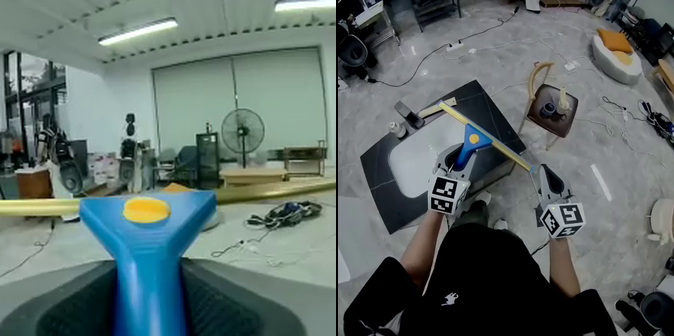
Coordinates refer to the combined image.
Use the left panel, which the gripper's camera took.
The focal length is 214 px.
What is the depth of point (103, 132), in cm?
519.1
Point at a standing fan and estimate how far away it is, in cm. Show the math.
Position in the image: (242, 133)
Endpoints: (225, 116), (259, 147)
Size in the image = sqrt((259 - 225)**2 + (147 - 116)**2) = 46 px
Actual size ~ 84.2 cm
Depth = focal length * actual size / size in the image = 214 * 84.2 / 46 = 391.7 cm
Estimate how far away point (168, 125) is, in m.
4.71
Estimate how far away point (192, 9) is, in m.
2.78
